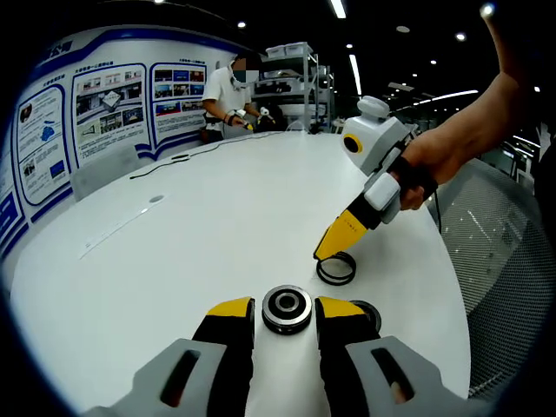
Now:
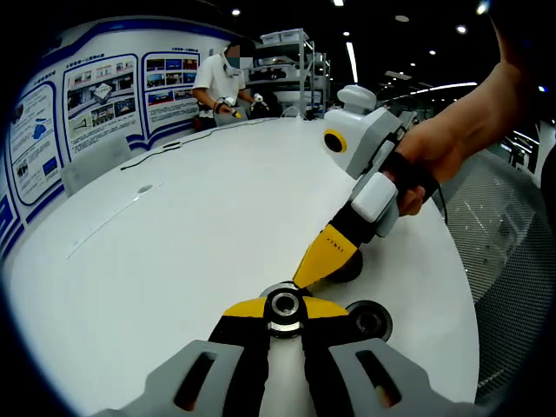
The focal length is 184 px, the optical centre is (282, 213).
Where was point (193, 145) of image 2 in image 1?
[202, 157]
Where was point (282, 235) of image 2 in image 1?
[286, 244]
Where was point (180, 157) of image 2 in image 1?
[190, 169]
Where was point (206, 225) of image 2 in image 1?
[217, 233]
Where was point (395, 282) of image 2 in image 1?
[389, 285]
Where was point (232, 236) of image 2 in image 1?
[241, 244]
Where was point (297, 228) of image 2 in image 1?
[300, 237]
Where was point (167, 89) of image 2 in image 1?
[174, 100]
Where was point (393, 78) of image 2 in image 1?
[396, 90]
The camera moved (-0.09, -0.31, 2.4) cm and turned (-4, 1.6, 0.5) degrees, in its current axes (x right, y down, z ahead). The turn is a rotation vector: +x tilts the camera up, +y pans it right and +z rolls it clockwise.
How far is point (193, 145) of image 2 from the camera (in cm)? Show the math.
In image 1: (202, 157)
Lens distortion: too large to triangulate
Depth by eye ≈ 70.2 cm
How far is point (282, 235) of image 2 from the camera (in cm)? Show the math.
In image 1: (286, 244)
Lens distortion: small
With the camera's turn undone = (286, 244) rotated by (4, -1.6, -0.5) degrees = (281, 231)
Disparity in y = 231 − 235 = -4 px, too small to triangulate
Depth by eye ≈ 21.1 cm
